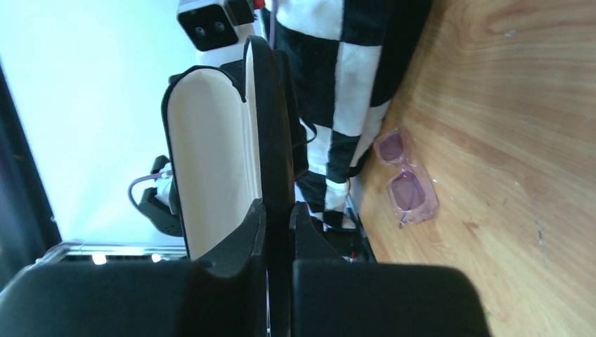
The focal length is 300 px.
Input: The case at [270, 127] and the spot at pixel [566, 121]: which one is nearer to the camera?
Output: Going with the case at [270, 127].
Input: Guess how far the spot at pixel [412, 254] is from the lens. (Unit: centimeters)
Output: About 37 cm.
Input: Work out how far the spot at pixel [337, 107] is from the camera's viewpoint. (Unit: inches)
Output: The spot at pixel [337, 107] sits about 16 in away.
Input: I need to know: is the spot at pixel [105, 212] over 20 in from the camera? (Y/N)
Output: Y
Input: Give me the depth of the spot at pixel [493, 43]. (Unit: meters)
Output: Its depth is about 0.23 m.
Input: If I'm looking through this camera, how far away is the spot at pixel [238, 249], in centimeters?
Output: Somewhere near 8 cm.
